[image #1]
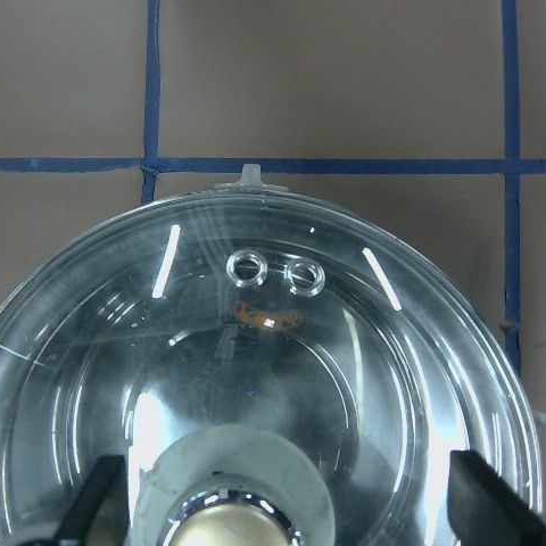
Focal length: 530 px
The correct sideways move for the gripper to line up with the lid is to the left.
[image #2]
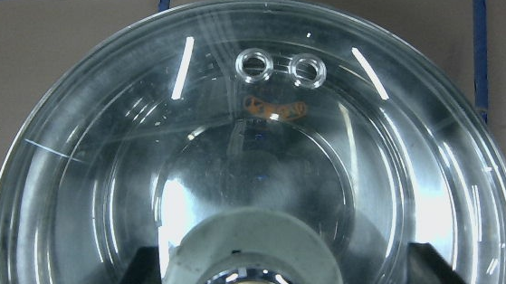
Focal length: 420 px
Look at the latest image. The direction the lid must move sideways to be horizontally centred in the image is left.
